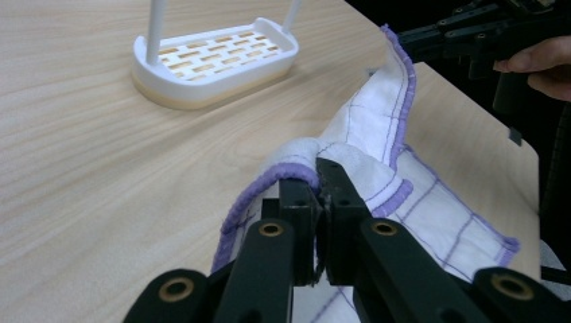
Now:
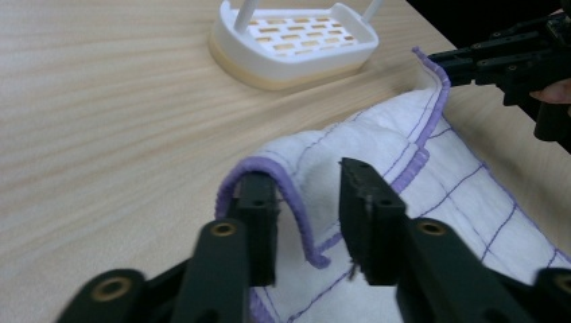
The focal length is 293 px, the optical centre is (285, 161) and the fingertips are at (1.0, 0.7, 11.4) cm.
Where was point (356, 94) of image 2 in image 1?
[280, 100]
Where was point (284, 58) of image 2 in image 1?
[202, 79]
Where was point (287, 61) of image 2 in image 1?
[203, 83]
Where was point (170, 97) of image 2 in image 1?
[93, 130]
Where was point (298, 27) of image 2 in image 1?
[219, 46]
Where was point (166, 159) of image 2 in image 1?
[90, 185]
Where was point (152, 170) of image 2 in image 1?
[77, 196]
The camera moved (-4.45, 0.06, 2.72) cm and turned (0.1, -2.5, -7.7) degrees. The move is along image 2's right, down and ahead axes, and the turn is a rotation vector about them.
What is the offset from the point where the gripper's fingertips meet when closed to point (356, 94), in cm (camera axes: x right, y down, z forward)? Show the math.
Same point in image 1: (280, 100)
Lens distortion: small
Without the rotation = (280, 100) rotated by (-0.1, 2.5, 7.7) degrees = (301, 101)
Disparity in x = 301 − 356 = -55 px
Pixels from centre = 301 − 285 = 16 px
Depth = (focal length × move right − pixels from centre × move ahead) / disparity = (293 × (-4.45) − 16 × 2.72) / (-55) = (-1303.85 − 43.52) / (-55) = -1347.37 / (-55) = 24.5 cm
Right of the camera = (x − centre x) × depth / focal length = (356 − 285) × 24.5 / 293 = 5.9 cm
Down from the camera = (y − centre y) × depth / focal length = (94 − 161) × 24.5 / 293 = -5.6 cm
From the fingertips = (right, down, depth) − fingertips = (5.9, -5.6, 24.5) − (1.0, 0.7, 11.4) = (4.9, -6.3, 13.1) cm
Between the fingers? no
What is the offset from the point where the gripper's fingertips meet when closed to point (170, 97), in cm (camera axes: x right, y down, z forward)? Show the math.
Same point in image 1: (93, 130)
Lens distortion: small
Without the rotation = (93, 130) rotated by (-0.1, 2.5, 7.7) degrees = (116, 107)
Disparity in x = 116 − 170 = -54 px
Pixels from centre = 116 − 285 = -169 px
Depth = (focal length × move right − pixels from centre × move ahead) / disparity = (293 × (-4.45) − (-169) × 2.72) / (-54) = (-1303.85 − (-459.68)) / (-54) = -844.17 / (-54) = 15.6 cm
Right of the camera = (x − centre x) × depth / focal length = (170 − 285) × 15.6 / 293 = -6.1 cm
Down from the camera = (y − centre y) × depth / focal length = (97 − 161) × 15.6 / 293 = -3.4 cm
From the fingertips = (right, down, depth) − fingertips = (-6.1, -3.4, 15.6) − (1.0, 0.7, 11.4) = (-7.1, -4.1, 4.2) cm
Between the fingers? no
